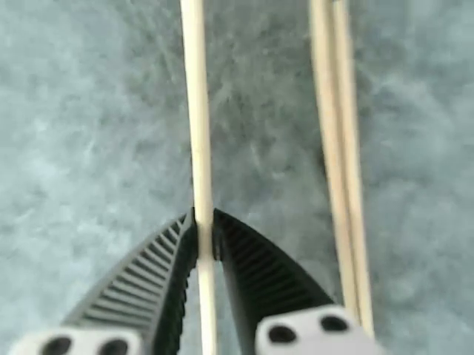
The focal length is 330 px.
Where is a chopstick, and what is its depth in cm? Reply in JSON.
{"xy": [331, 53], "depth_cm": 12.5}
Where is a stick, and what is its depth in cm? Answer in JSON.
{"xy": [201, 184], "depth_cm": 12.2}
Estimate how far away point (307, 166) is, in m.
0.138
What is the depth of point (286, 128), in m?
0.132
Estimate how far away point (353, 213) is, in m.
0.146
